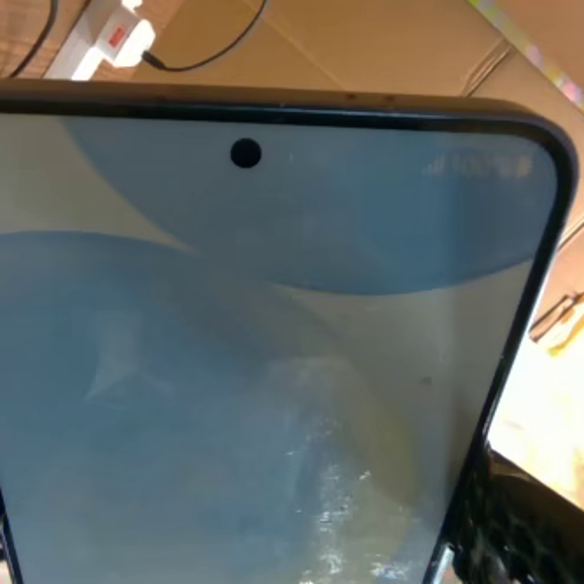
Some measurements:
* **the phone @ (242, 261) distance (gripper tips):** 4.3 centimeters.
